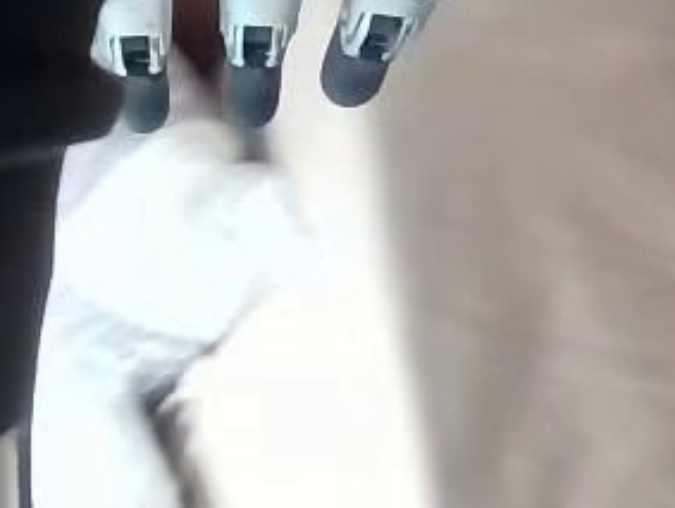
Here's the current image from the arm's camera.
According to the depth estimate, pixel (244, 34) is 17 centimeters from the camera.
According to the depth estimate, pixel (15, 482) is 6 centimeters from the camera.
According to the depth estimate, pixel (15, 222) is 6 centimeters from the camera.
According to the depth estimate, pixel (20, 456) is 7 centimeters from the camera.
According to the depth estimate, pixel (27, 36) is 5 centimeters from the camera.
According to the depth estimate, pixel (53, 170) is 6 centimeters from the camera.
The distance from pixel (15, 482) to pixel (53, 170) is 3 centimeters.
